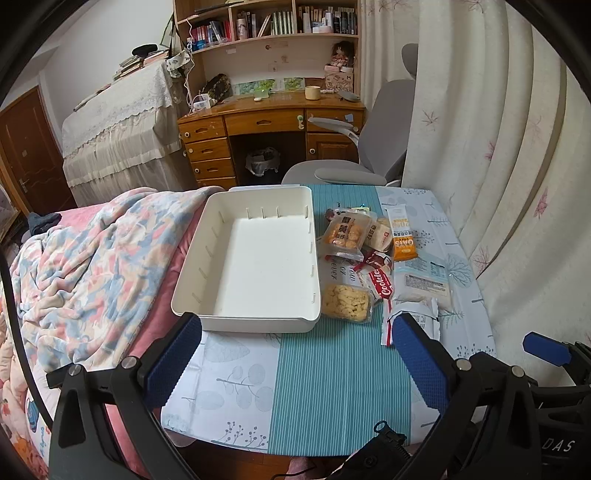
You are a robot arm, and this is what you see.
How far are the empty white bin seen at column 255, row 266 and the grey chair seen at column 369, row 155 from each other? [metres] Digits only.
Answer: 0.737
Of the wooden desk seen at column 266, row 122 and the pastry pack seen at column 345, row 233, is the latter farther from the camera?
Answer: no
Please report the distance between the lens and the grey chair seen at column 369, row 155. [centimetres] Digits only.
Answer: 89.7
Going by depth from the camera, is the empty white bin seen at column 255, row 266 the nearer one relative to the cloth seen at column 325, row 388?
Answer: no
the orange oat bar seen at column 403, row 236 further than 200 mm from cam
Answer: yes
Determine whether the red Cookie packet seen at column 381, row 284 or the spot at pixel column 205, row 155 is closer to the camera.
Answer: red Cookie packet seen at column 381, row 284
